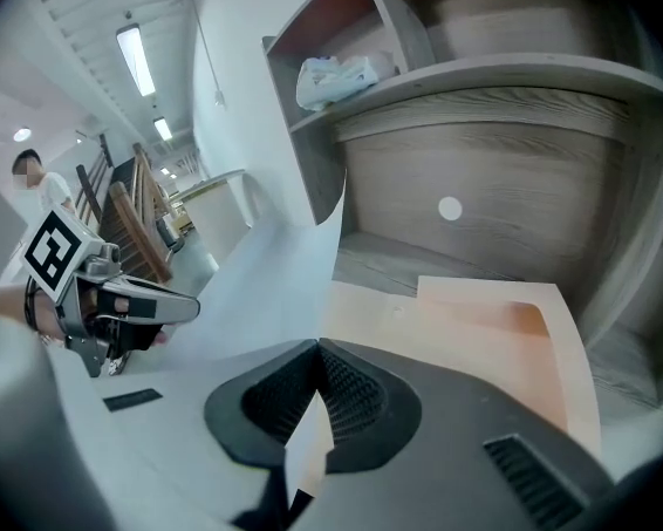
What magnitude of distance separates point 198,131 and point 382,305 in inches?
146.33

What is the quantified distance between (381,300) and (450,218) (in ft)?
0.743

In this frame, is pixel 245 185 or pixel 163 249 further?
pixel 163 249

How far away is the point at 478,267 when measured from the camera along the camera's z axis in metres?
0.323

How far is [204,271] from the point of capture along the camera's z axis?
1.858 m

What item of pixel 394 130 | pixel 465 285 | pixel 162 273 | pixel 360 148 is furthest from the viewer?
pixel 162 273

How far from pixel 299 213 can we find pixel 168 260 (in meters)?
2.872

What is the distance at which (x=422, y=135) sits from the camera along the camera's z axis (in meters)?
0.272

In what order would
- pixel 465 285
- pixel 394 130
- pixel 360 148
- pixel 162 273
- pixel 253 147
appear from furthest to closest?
1. pixel 162 273
2. pixel 253 147
3. pixel 360 148
4. pixel 394 130
5. pixel 465 285

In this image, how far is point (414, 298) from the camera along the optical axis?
308mm

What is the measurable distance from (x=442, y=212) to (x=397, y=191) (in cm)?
11.6

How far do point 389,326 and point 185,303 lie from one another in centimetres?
28.3

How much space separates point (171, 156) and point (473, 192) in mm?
5711

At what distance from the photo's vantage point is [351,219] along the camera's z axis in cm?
56.0

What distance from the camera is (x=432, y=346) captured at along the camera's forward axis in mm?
234

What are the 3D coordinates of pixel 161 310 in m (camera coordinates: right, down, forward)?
(-0.161, 0.046, 0.124)

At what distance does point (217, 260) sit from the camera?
978mm

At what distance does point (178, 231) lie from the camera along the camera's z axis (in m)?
1.222

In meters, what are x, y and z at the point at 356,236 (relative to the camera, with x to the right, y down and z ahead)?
(0.079, -0.091, 0.545)

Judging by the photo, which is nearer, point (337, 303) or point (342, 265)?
point (337, 303)

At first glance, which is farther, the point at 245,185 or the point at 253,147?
the point at 245,185

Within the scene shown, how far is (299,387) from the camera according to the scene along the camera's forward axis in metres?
0.085

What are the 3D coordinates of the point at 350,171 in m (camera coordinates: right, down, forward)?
(0.057, -0.263, 0.459)
